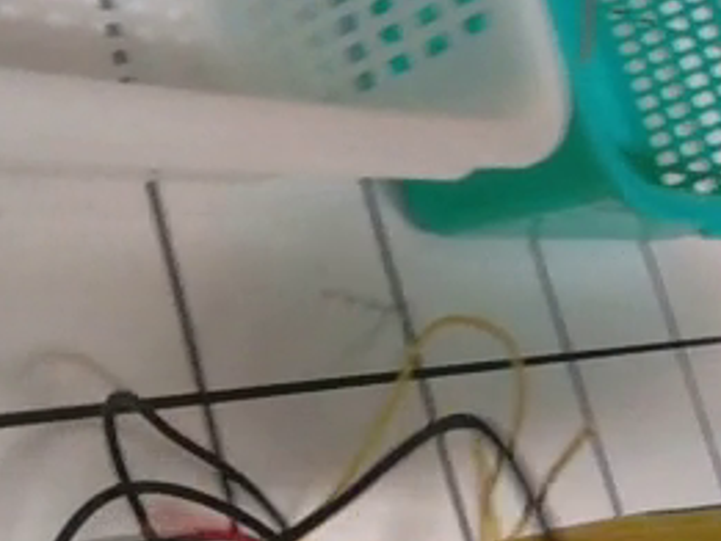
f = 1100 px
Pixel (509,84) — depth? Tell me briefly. Roughly 12.8 inches from the viewpoint.
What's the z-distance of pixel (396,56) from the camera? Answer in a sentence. It's 13.8 inches away.
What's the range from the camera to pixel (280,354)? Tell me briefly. Depth: 14.0 inches.
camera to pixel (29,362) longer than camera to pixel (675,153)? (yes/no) no
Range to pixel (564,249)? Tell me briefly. 19.7 inches.
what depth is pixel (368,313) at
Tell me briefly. Roughly 15.5 inches.
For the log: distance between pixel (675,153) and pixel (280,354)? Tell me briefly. About 11.5 inches, straight-line.
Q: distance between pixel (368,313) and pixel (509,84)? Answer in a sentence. The distance is about 4.2 inches.
